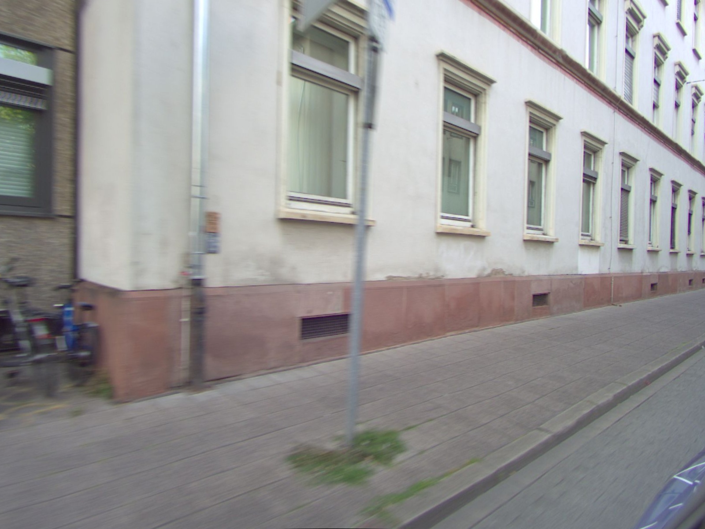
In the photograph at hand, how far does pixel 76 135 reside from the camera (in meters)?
5.43

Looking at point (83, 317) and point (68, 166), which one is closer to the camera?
point (83, 317)

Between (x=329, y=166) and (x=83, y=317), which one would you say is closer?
(x=83, y=317)

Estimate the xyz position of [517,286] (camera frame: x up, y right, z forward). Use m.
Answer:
(-0.41, 3.26, 8.75)

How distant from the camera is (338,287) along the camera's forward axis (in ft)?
18.0

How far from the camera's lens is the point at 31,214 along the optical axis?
16.0ft

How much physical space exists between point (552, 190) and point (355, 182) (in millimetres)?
6045

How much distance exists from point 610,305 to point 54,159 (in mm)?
12648

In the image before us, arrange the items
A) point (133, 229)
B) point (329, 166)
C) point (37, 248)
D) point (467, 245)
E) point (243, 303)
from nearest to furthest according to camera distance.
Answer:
1. point (133, 229)
2. point (243, 303)
3. point (37, 248)
4. point (329, 166)
5. point (467, 245)

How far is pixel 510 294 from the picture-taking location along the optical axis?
8520mm

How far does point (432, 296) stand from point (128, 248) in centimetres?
445

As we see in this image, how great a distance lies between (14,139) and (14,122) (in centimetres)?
18

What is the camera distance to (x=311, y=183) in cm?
631

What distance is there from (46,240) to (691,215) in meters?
23.2

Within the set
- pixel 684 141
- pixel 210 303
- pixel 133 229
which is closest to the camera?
pixel 133 229

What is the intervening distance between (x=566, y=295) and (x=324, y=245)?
288 inches

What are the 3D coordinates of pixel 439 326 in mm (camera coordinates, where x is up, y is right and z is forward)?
(-950, 1371, 6982)

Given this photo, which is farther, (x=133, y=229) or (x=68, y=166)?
(x=68, y=166)

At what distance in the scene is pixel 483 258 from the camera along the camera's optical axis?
796cm

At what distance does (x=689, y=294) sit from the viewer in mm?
16519

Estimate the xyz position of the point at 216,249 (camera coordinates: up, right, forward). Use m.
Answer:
(0.15, -1.40, 4.43)

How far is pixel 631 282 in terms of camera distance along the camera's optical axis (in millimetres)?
13619

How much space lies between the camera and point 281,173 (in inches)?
235
